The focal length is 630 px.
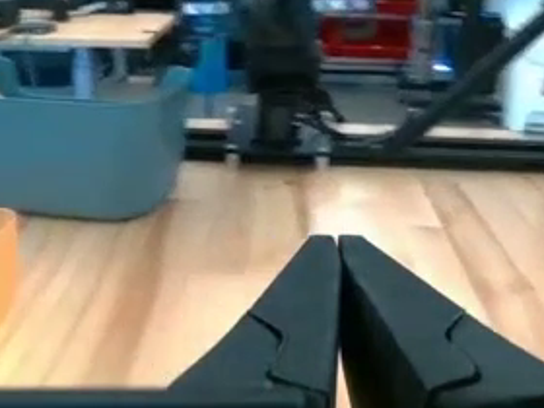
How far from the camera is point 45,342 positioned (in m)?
0.428

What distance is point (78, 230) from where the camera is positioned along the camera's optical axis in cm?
58.3

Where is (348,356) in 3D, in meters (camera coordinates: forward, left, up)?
(0.094, -0.011, -0.022)

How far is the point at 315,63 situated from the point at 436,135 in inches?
8.71

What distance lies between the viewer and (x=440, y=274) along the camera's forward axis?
0.530 meters

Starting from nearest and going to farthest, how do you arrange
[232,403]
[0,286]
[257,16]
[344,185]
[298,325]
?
1. [232,403]
2. [298,325]
3. [0,286]
4. [257,16]
5. [344,185]

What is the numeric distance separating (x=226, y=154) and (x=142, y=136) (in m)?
0.214

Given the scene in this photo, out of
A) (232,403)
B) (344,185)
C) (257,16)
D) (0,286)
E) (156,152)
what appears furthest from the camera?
(344,185)

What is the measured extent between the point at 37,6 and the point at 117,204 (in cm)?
239.0

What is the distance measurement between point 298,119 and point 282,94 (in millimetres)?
43

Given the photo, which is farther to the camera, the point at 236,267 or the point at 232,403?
the point at 236,267

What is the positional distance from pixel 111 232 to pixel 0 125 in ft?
0.448

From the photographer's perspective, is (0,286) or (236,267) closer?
(0,286)

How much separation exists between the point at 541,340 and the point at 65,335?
0.331 meters

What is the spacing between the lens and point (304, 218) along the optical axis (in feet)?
2.054

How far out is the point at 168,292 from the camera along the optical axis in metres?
0.491

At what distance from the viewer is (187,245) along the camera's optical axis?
0.565m

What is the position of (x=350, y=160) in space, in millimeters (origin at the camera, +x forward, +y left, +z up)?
(776, -97, 55)

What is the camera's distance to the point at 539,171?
0.775 m

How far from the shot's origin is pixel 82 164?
22.32 inches

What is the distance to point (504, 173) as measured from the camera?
0.763 meters

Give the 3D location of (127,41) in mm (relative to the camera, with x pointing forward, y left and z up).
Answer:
(2102, 490, 550)

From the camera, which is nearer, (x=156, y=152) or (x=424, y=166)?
(x=156, y=152)
